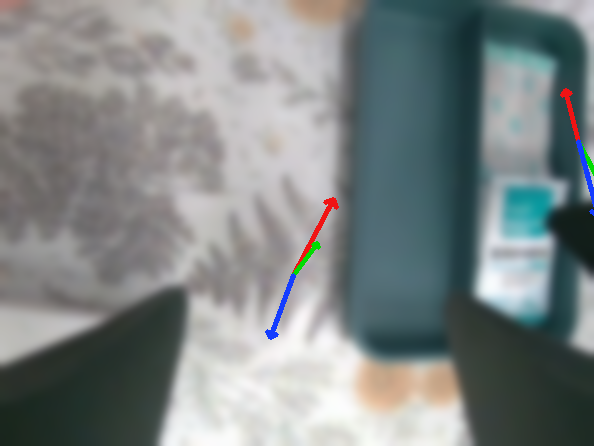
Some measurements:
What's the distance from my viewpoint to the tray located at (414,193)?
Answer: 0.289 meters
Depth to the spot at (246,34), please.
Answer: 0.267 meters
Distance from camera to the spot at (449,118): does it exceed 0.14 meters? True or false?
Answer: true
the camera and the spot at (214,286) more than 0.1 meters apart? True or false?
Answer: true
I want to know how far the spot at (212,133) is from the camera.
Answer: 0.262 meters
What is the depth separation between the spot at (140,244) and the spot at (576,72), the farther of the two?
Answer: 0.047 meters
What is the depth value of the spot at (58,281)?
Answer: 0.242 meters
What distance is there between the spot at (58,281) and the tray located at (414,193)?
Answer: 0.208 meters
